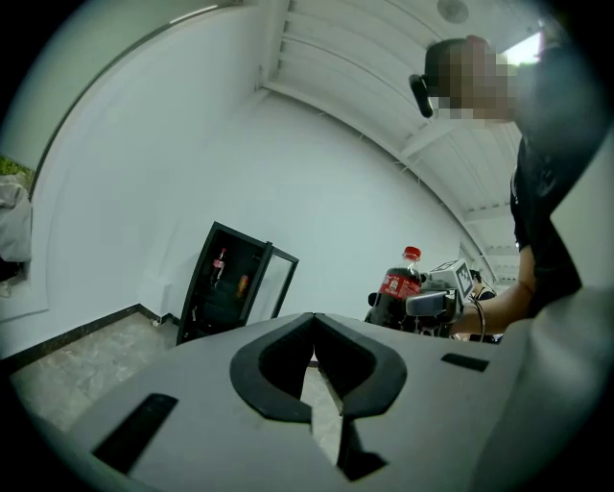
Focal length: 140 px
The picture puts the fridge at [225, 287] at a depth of 96 centimeters.
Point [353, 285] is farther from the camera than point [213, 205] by 31 centimeters.
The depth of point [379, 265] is 149 centimeters.
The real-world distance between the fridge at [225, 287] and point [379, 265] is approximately 148 centimeters.
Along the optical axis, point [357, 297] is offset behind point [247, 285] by 44 centimeters.
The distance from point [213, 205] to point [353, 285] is 152 centimeters.
